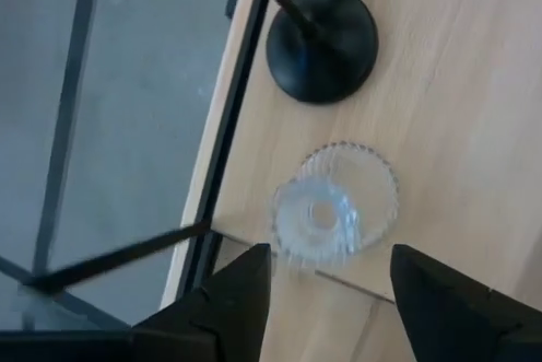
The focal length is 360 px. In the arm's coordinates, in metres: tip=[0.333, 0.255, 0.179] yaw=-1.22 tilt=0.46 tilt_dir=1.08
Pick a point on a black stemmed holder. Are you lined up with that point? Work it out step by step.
Black stemmed holder: pixel (322, 34)
Going straight down, the gripper lands at: (351, 244)
Gap right in the picture ~ -0.026 m
Gap up in the picture ~ 0.111 m
Picture right, in the arm's axes = (cos(yaw), sin(yaw)) = (cos(-1.22), sin(-1.22)) = (0.344, -0.939)
Picture up, in the arm's axes = (-sin(yaw), cos(yaw)) = (0.939, 0.344)
Move = gap right * picture right + gap up * picture up = -0.026 * (0.344, -0.939) + 0.111 * (0.939, 0.344) = (0.095, 0.063) m
New position = tip + move = (0.333, 0.255) + (0.095, 0.063) = (0.428, 0.318) m
Length of the move = sqrt(0.095**2 + 0.063**2) = 0.114 m
Lined up (within 0.02 m)? 0.114 >= 0.02, so no
